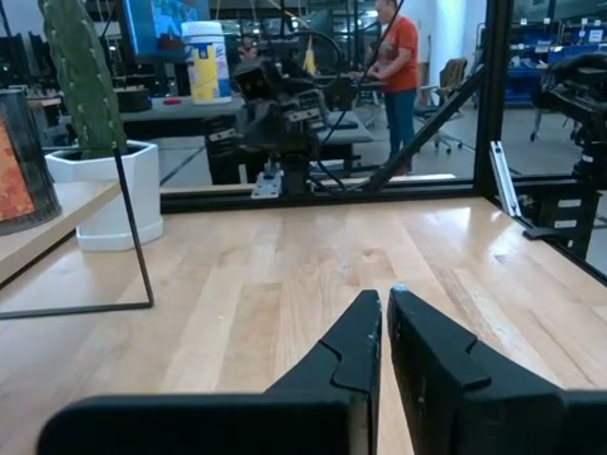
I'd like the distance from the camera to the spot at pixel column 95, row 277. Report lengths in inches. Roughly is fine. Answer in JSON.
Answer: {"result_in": 22}
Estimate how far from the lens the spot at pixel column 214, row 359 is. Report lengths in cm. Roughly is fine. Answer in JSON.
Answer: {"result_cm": 38}
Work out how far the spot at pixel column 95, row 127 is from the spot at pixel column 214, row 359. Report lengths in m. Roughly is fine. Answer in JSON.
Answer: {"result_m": 0.40}
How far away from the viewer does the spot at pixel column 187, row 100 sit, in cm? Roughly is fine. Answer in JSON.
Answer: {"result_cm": 133}
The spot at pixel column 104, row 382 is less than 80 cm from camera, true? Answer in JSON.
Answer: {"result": true}
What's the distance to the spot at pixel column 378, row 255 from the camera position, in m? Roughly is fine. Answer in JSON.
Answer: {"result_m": 0.56}
